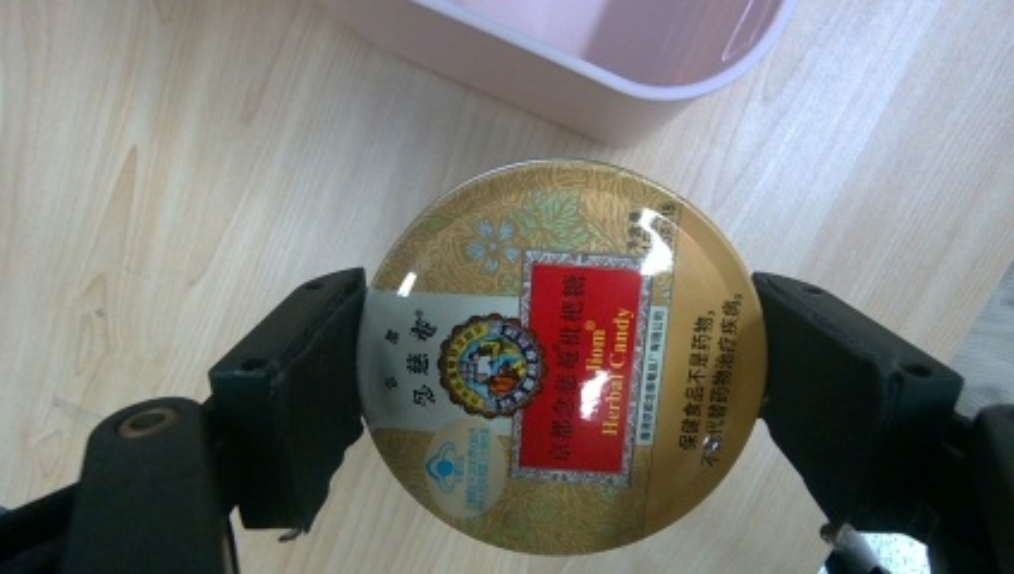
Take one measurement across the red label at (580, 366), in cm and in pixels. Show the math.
True size ≈ 3.5 cm
Opposite edges: (573, 469), (588, 269)
Size in pixels = √((588 - 573)² + (469 - 269)²) = 201 px
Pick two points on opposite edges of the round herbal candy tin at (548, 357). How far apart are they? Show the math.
True size ≈ 6.8 cm
Opposite edges: (359, 357), (764, 357)
Size in pixels = 764 - 359 = 405 px
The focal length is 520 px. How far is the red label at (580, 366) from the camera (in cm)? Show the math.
Distance from the camera = focal length × true size / size in pixels = 520 × 3.5 / 201 = 9.1 cm
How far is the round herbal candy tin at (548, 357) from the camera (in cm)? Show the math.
Distance from the camera = focal length × true size / size in pixels = 520 × 6.8 / 405 = 8.7 cm
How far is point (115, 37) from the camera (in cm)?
25.8
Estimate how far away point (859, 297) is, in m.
0.234
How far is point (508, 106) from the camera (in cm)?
24.0
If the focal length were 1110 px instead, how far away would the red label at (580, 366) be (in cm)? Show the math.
Distance from the camera = focal length × true size / size in pixels = 1110 × 3.5 / 201 = 19.3 cm
